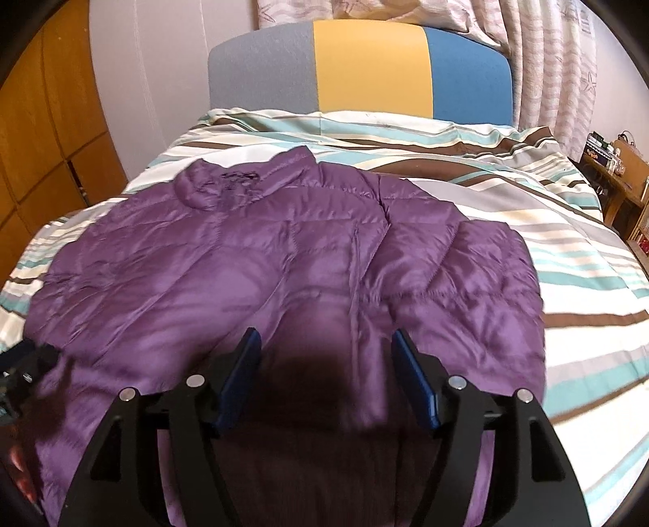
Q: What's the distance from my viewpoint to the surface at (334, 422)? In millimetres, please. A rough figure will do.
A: Maybe 102 millimetres.
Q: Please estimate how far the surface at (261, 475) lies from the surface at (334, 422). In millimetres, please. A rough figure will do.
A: Best guess: 45 millimetres.
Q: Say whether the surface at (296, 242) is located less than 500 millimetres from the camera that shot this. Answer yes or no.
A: Yes.
